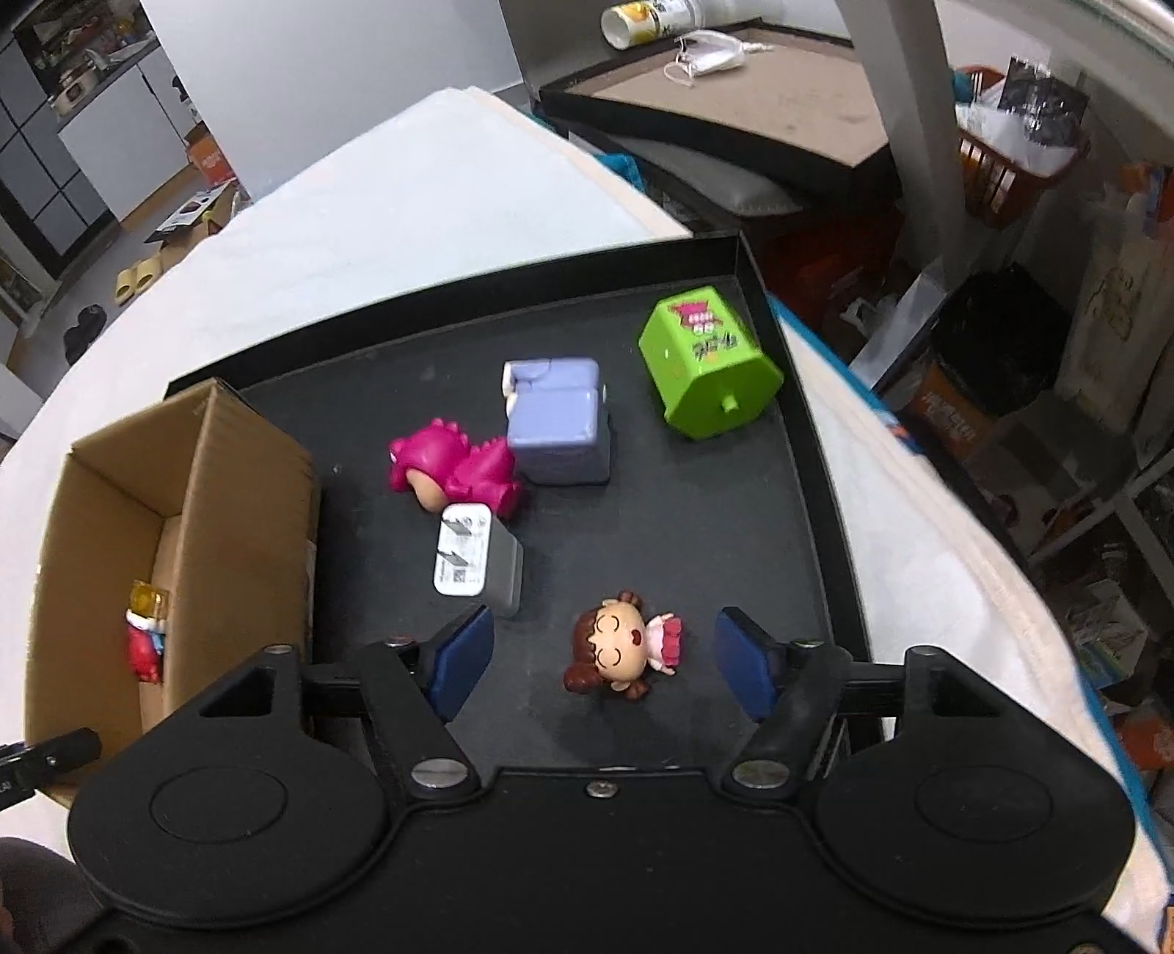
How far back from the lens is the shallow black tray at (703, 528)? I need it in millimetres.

249

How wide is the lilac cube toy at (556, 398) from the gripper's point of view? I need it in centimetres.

4.3

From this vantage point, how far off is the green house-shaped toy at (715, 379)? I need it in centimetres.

22.8

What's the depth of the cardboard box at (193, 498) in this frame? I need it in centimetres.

17.2

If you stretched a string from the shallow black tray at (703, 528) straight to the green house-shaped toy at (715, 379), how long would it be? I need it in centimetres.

6.9

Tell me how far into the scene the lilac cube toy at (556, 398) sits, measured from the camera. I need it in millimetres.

237

